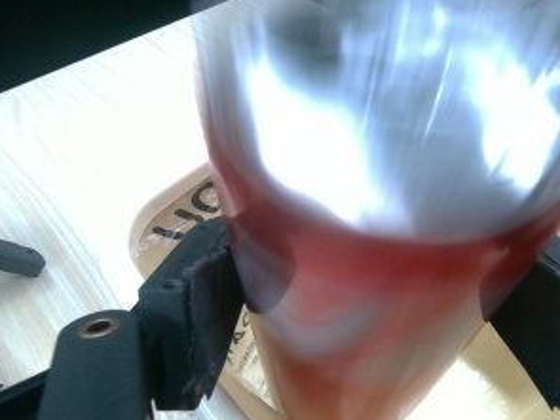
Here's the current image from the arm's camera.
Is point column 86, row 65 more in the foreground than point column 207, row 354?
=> nope
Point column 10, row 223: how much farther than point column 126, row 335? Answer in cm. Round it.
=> ~27 cm
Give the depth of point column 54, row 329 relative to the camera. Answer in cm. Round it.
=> ~27 cm
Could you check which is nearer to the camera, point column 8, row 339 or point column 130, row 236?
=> point column 130, row 236
